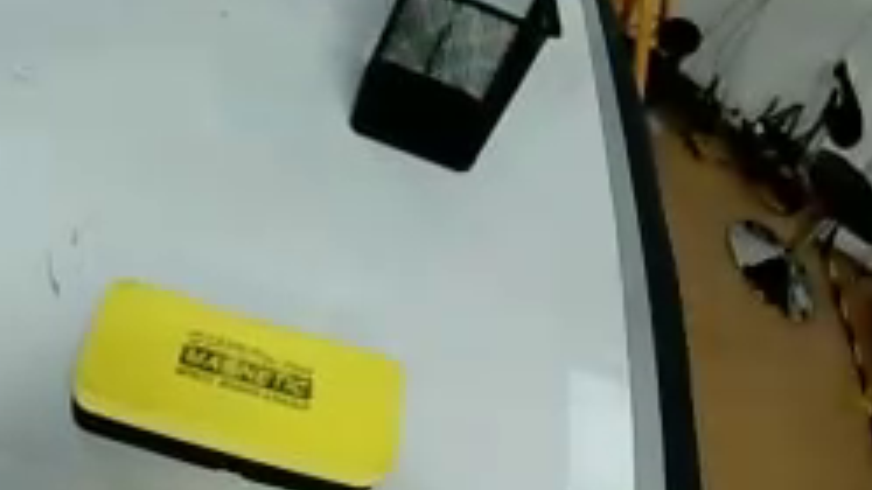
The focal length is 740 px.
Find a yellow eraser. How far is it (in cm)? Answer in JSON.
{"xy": [183, 379], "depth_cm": 23.5}
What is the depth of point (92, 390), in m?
0.22
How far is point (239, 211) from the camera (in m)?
0.33
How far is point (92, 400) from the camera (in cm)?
22.3
